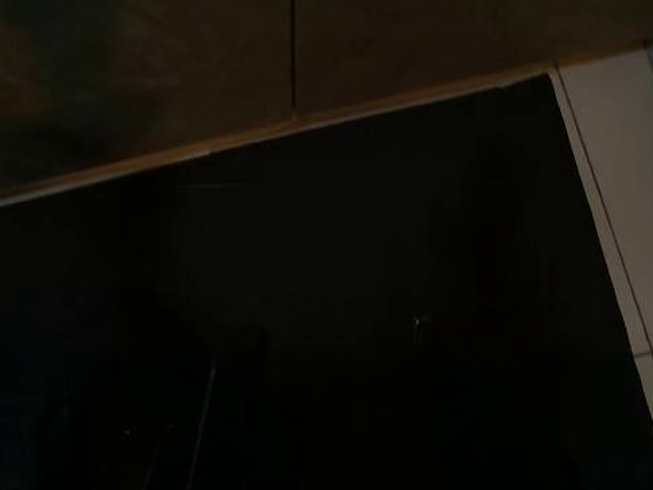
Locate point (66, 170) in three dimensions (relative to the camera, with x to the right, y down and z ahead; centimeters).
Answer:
(-30.6, -8.8, 62.3)

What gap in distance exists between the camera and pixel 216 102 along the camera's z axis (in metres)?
0.557

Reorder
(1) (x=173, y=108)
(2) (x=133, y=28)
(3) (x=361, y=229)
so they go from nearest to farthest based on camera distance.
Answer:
(2) (x=133, y=28)
(1) (x=173, y=108)
(3) (x=361, y=229)

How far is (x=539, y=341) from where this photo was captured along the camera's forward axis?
68.1cm

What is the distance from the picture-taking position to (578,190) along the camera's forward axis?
0.722m

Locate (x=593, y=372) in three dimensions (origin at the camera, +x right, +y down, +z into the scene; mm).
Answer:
(326, 156, 672)

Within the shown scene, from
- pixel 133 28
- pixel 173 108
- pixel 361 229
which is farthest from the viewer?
pixel 361 229

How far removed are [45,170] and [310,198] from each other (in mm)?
317

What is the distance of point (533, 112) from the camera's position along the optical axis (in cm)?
73.8

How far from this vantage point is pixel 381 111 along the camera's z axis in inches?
27.40

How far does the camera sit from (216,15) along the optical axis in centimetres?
41.8

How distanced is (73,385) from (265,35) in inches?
18.69

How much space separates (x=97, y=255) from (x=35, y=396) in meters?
0.189

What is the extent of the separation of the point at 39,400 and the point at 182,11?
0.500m

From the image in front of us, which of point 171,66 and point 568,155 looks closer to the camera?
point 171,66

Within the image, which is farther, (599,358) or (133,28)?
(599,358)

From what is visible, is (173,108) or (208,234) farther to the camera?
(208,234)

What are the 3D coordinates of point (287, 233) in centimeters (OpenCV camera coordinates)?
(-5.1, -1.5, 69.1)

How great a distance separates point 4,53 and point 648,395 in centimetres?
77.4

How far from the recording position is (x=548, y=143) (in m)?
0.729

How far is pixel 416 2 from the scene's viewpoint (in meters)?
0.472

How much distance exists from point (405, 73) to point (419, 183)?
0.162 metres

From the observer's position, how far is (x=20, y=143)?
1.740 feet
